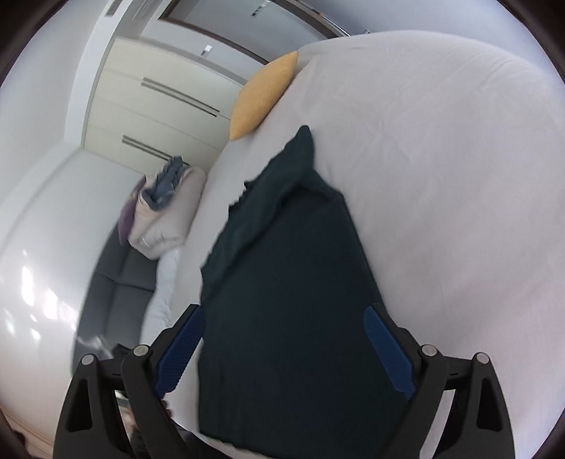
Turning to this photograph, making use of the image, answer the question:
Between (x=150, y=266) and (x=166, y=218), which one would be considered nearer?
(x=166, y=218)

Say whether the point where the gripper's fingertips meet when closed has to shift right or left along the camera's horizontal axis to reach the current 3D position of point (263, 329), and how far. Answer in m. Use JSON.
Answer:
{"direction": "left", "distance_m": 0.030}

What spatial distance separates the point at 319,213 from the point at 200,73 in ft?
7.494

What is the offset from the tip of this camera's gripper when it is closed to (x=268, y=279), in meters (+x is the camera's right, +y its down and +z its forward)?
(-0.023, 0.014, 0.186)

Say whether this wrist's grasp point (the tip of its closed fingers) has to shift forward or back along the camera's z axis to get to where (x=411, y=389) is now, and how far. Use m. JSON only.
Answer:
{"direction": "back", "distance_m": 0.069}

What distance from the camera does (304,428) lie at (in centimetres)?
16.2

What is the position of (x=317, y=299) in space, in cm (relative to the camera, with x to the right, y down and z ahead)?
(3.5, 5.7, 22.0)

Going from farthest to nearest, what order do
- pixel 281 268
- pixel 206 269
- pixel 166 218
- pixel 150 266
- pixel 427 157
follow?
1. pixel 150 266
2. pixel 166 218
3. pixel 206 269
4. pixel 281 268
5. pixel 427 157

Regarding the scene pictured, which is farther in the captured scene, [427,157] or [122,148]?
[122,148]

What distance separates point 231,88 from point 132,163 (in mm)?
1517

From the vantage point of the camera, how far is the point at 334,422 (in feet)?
0.465

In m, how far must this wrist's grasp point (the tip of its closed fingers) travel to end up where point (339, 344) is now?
0.087

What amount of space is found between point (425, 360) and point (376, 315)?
0.037 metres

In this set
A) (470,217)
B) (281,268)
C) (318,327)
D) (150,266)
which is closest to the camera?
(470,217)

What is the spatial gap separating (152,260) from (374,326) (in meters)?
1.940

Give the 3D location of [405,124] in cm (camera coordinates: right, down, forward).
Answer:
(13.3, -13.2, 18.5)

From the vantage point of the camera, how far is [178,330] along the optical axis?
0.081m

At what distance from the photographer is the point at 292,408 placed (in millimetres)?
187

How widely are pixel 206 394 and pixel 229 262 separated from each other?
30.9 centimetres

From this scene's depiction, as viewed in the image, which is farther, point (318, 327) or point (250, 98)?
point (250, 98)

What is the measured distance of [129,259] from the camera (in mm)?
1533

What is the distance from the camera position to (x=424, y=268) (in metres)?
0.138

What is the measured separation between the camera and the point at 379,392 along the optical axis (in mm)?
125

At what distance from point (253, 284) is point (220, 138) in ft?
7.500

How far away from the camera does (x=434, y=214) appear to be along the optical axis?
142 millimetres

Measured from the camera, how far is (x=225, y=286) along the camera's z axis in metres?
0.455

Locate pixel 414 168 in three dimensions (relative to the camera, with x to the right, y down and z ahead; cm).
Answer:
(12.1, -7.1, 16.8)
